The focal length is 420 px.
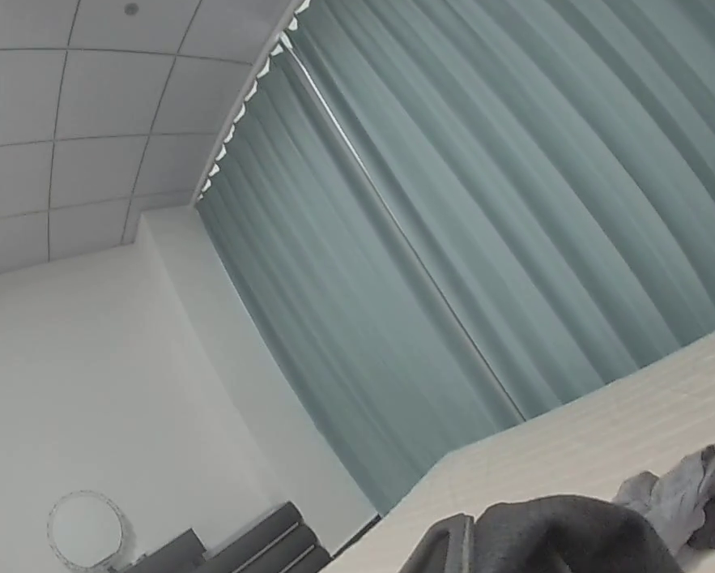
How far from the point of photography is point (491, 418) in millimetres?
1946

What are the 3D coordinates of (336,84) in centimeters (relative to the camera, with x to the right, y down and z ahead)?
(-14.8, -107.1, 217.1)

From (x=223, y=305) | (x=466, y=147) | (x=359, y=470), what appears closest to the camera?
(x=466, y=147)

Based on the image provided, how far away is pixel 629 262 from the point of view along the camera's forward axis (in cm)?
134.6

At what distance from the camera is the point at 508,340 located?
1785mm

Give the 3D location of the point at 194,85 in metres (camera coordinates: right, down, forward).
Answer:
(-1.038, -1.203, 2.457)

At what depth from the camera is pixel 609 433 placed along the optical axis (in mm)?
878

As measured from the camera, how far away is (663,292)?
1.275 meters

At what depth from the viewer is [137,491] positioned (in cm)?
253.1

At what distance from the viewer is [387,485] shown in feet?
8.832

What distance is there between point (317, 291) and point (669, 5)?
2.303 metres

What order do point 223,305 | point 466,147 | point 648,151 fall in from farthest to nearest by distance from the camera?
point 223,305 > point 466,147 > point 648,151

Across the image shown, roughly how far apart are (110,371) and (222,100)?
6.479ft

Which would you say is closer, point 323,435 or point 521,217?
point 521,217

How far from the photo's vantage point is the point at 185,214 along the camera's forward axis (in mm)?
3421

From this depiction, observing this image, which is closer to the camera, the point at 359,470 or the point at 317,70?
the point at 317,70

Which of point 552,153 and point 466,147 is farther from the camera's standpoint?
point 466,147

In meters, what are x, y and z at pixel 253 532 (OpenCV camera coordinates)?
(-0.724, 1.531, 2.477)

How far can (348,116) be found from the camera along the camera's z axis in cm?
215.5

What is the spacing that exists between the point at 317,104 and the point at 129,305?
6.836 ft

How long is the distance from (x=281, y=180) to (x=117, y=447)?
204.0 cm

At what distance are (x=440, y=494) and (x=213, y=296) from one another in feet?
7.863

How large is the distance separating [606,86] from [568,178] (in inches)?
15.08
